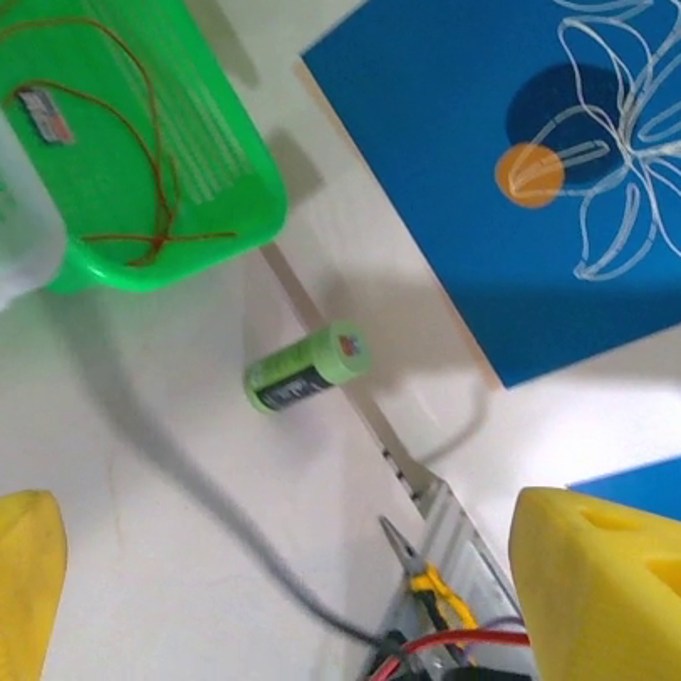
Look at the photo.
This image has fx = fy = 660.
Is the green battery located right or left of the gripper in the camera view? Right
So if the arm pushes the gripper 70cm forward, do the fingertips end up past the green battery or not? Yep
